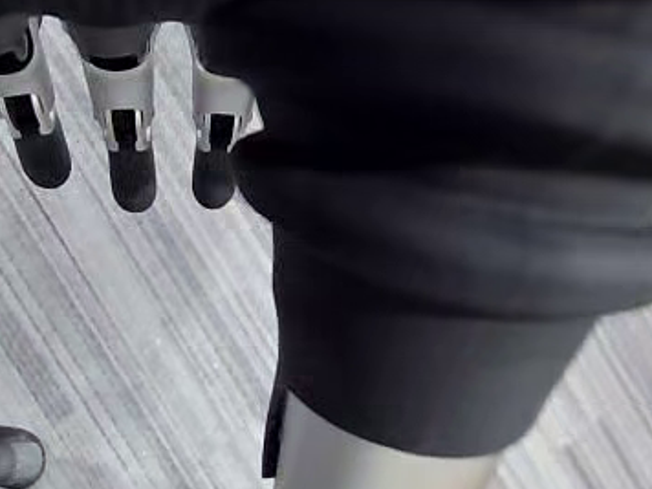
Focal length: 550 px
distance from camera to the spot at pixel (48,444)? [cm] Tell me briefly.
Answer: The camera sees the spot at pixel (48,444) at a depth of 49.5 cm.
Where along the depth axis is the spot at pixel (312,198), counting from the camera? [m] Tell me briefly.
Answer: The depth of the spot at pixel (312,198) is 0.062 m.
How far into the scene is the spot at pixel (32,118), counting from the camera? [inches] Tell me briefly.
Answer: The range from the camera to the spot at pixel (32,118) is 5.6 in.
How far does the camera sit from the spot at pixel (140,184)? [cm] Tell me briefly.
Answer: The range from the camera to the spot at pixel (140,184) is 19.0 cm.
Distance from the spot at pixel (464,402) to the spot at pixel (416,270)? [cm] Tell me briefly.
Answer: The spot at pixel (416,270) and the spot at pixel (464,402) are 2.3 cm apart.
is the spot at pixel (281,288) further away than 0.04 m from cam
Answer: yep
